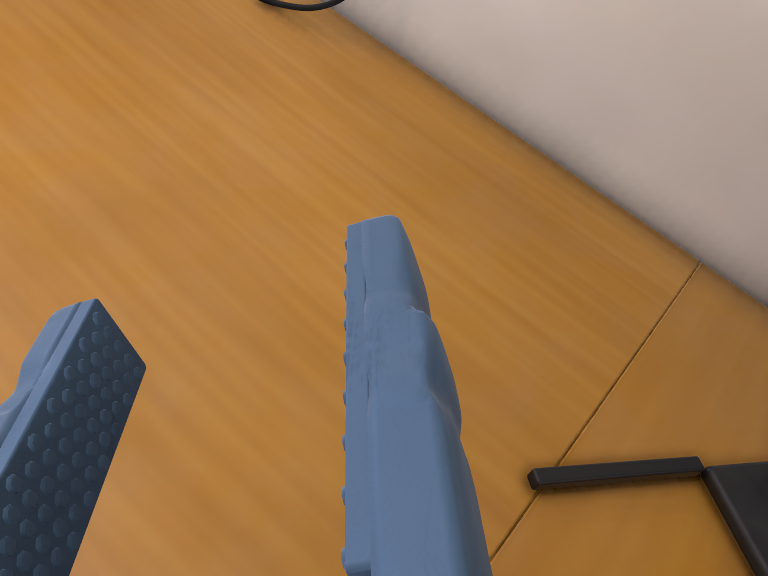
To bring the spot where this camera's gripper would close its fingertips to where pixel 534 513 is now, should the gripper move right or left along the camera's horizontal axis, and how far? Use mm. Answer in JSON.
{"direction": "right", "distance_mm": 87}

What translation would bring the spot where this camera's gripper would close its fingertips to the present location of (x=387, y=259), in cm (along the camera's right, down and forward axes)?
(0.6, -0.1, -2.1)

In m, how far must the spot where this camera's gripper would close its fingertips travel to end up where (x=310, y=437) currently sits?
0.221

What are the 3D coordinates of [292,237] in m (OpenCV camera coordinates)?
(-0.062, -0.034, 0.436)

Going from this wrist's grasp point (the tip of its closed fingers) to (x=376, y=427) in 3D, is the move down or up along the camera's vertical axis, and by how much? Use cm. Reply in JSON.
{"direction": "down", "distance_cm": 2.3}

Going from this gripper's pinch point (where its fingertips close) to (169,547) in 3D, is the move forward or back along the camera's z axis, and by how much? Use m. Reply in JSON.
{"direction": "forward", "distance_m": 0.146}

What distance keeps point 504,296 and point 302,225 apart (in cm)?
15.2

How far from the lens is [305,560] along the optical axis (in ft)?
0.970

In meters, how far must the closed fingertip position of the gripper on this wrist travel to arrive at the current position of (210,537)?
0.207

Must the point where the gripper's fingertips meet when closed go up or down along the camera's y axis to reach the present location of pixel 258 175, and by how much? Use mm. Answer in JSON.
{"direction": "up", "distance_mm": 78}

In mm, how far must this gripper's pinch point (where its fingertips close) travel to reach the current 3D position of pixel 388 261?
23

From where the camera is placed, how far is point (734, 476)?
38.9 cm

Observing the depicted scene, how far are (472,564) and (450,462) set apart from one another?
0.041ft

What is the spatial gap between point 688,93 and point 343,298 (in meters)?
0.328

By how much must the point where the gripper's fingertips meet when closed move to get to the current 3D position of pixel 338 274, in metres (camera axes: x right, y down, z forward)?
(-0.025, -0.004, 0.288)

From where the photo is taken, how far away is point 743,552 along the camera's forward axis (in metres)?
0.364

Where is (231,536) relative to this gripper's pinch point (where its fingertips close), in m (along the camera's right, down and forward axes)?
(-0.065, 0.119, 0.157)

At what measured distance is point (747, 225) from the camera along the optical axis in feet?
1.722

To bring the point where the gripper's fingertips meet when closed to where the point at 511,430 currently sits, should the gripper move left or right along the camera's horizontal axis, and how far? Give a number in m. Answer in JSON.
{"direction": "right", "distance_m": 0.081}

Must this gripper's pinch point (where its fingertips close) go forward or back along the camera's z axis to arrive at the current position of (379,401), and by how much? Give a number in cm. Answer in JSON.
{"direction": "back", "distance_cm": 4.9}
